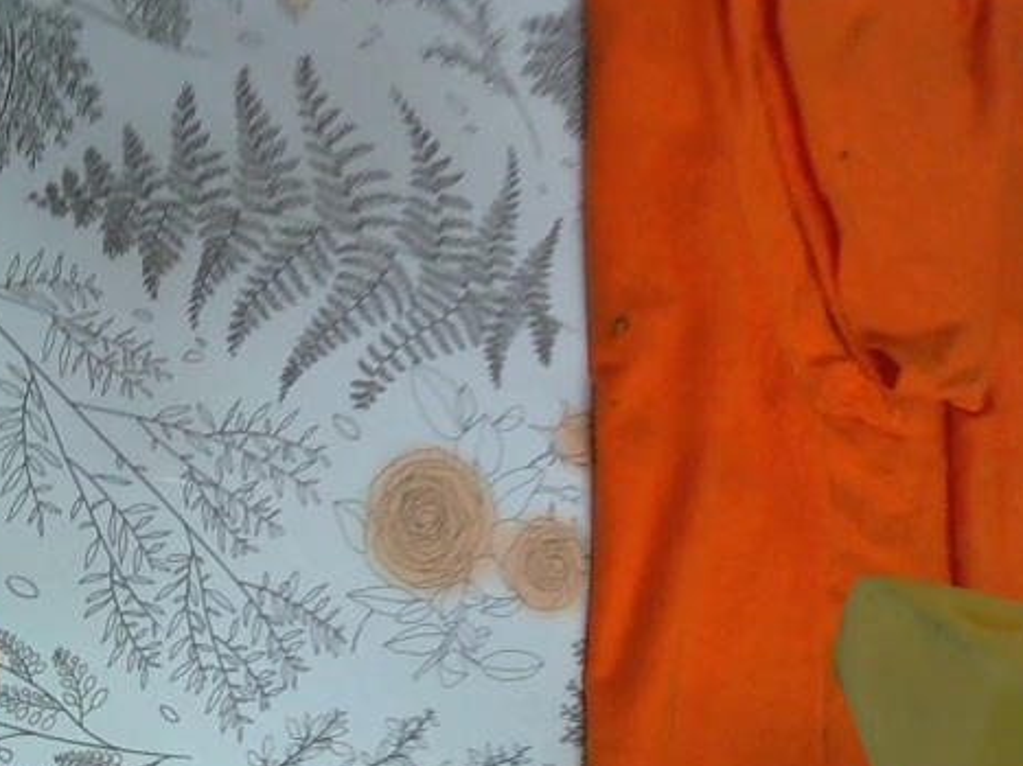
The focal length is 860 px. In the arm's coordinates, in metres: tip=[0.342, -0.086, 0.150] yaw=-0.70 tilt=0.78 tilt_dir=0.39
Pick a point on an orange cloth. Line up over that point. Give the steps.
Orange cloth: at (837, 397)
Spot straight below the gripper: (184, 559)
Error right in the image ≈ 0.230 m
Error up in the image ≈ 0.048 m
Image right, in the arm's axes = (cos(yaw), sin(yaw)) = (cos(-0.70), sin(-0.70)) = (0.765, -0.644)
Image up, in the arm's axes = (-sin(yaw), cos(yaw)) = (0.644, 0.765)
Move = error right × image right + error up × image up = 0.230 × (0.765, -0.644) + 0.048 × (0.644, 0.765) = (0.207, -0.111) m
Goal = tip + move = (0.342, -0.086) + (0.207, -0.111) = (0.549, -0.197) m
Distance to move = √(0.207² + (-0.111)²) = 0.235 m
Lined up before moving (within 0.02 m)? 0.235 ≥ 0.02, so no
